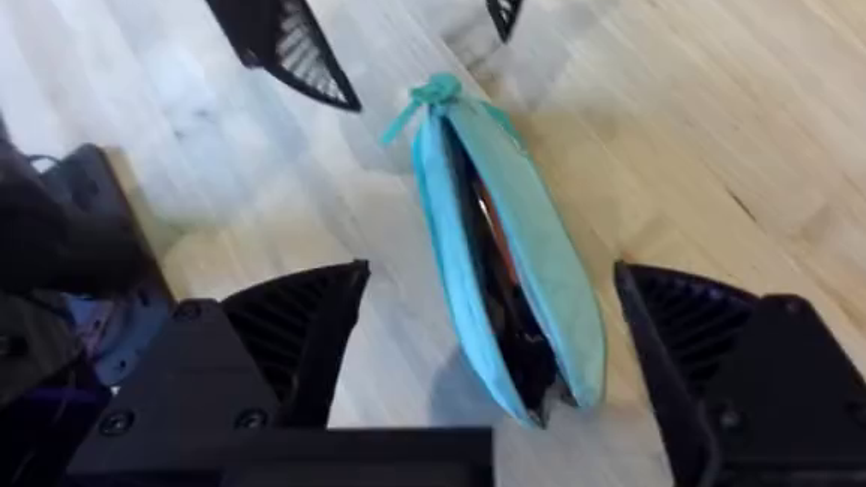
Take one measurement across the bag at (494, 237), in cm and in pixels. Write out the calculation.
Actual span: about 20.4 cm
Edges: (430, 80), (557, 391)
Apparent span = sqrt((557 - 430)^2 + (391 - 80)^2) = 336 px
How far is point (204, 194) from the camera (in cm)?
44.4
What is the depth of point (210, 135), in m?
0.459
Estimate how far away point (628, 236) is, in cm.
38.2
